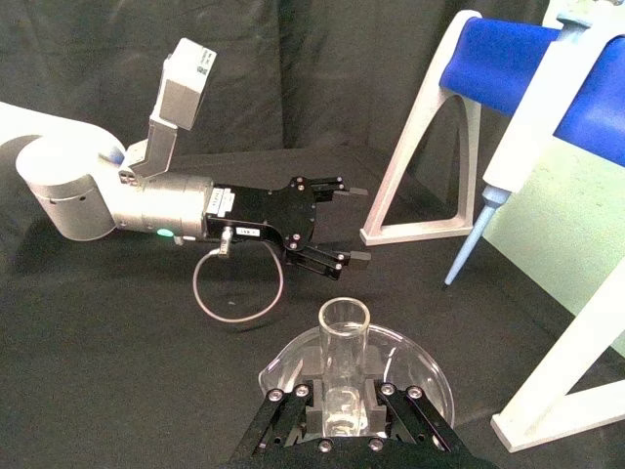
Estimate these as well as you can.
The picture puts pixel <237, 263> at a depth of 463 millimeters.
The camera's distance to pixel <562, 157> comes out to 715 millimeters.
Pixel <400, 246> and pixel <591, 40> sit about 311 millimeters from each other.
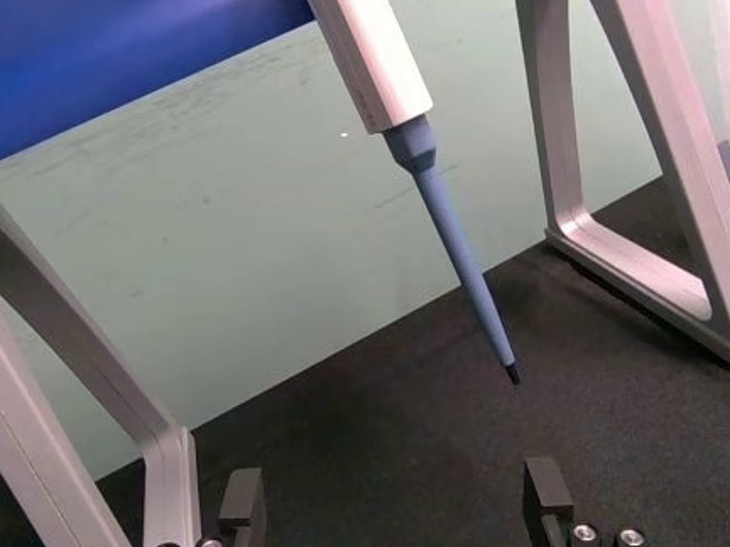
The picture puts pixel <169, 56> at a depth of 232 millimeters.
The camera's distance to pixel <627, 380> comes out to 309 millimeters.
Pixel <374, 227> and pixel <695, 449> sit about 495 millimeters from each other.
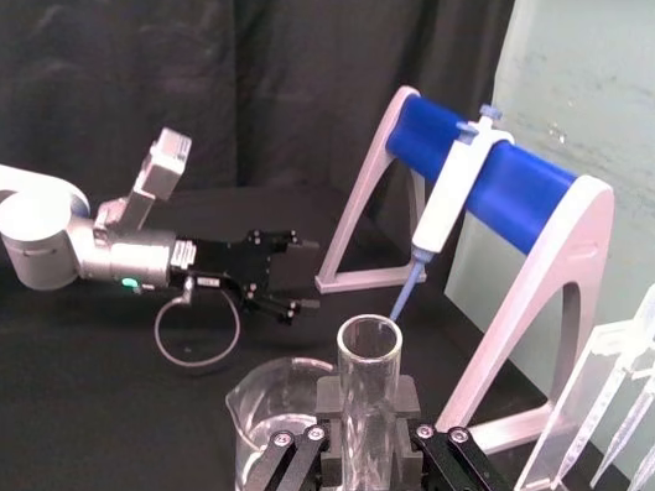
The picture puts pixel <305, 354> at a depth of 553 millimeters.
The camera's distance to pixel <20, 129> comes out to 743 millimeters.
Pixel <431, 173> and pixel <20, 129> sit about 638 millimeters from each other.
